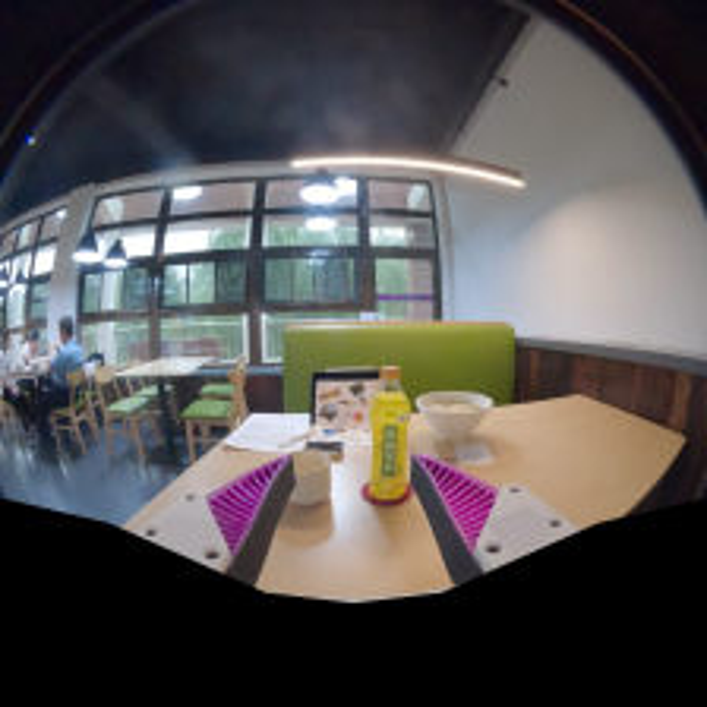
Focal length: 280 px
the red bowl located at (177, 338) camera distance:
Red bowl not visible.
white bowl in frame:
Yep.
